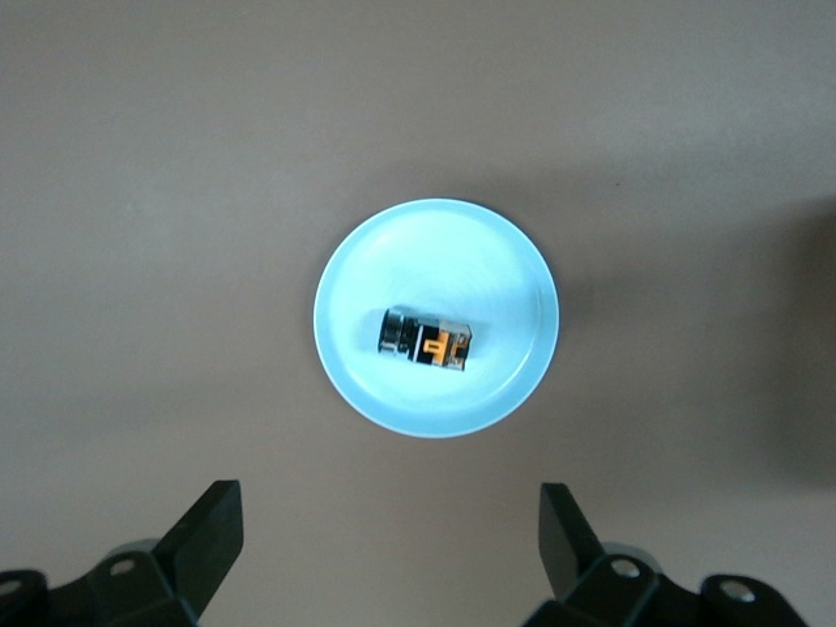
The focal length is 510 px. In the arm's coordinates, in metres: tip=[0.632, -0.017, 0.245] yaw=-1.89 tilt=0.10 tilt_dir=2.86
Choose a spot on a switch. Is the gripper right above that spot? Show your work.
Switch: pixel (426, 344)
Where the gripper would land: (406, 350)
Gap right in the picture: about 0.014 m
Gap up in the picture: about 0.005 m
Picture right, in the arm's axes = (cos(yaw), sin(yaw)) = (cos(-1.89), sin(-1.89)) = (-0.314, -0.949)
Picture up, in the arm's axes = (-sin(yaw), cos(yaw)) = (0.949, -0.314)
Move = gap right * picture right + gap up * picture up = 0.014 * (-0.314, -0.949) + 0.005 * (0.949, -0.314) = (0.000, -0.015) m
Goal = tip + move = (0.632, -0.017) + (0.000, -0.015) = (0.632, -0.032) m
Length of the move = sqrt(0.000^2 + (-0.015)^2) = 0.015 m
Lined up (within 0.02 m)? 0.015 < 0.02, so yes
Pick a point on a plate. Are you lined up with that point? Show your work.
Plate: pixel (378, 256)
Where the gripper would land: (406, 350)
Gap right in the picture: about -0.021 m
Gap up in the picture: about 0.066 m
Picture right, in the arm's axes = (cos(yaw), sin(yaw)) = (cos(-1.89), sin(-1.89)) = (-0.314, -0.949)
Picture up, in the arm's axes = (-sin(yaw), cos(yaw)) = (0.949, -0.314)
Move = gap right * picture right + gap up * picture up = -0.021 * (-0.314, -0.949) + 0.066 * (0.949, -0.314) = (0.069, -0.001) m
Goal = tip + move = (0.632, -0.017) + (0.069, -0.001) = (0.701, -0.018) m
Length of the move = sqrt(0.069^2 + (-0.001)^2) = 0.069 m
Lined up (within 0.02 m)? 0.069 >= 0.02, so no
